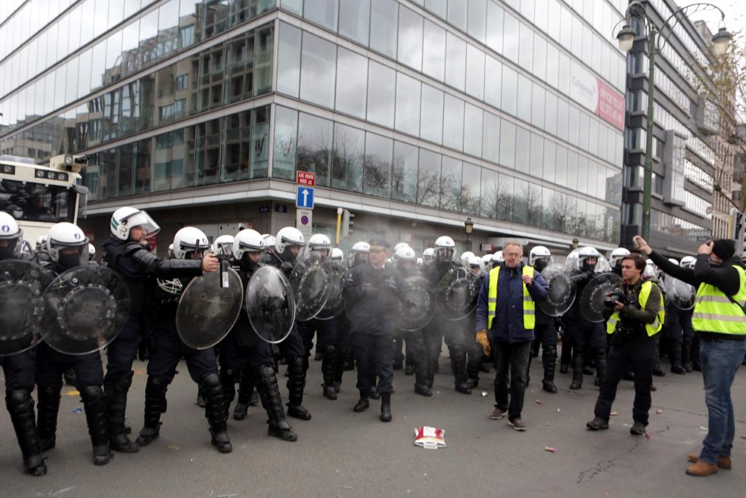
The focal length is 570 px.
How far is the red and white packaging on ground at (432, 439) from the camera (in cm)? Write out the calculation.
Opposite edges: (413, 442), (445, 442)
Physical size ≈ 29.4 cm
Size in pixels = 445 - 413 = 32 px
Distance from the camera = focal length * physical size / size in pixels = 570 * 29.4 / 32 = 523.7 cm
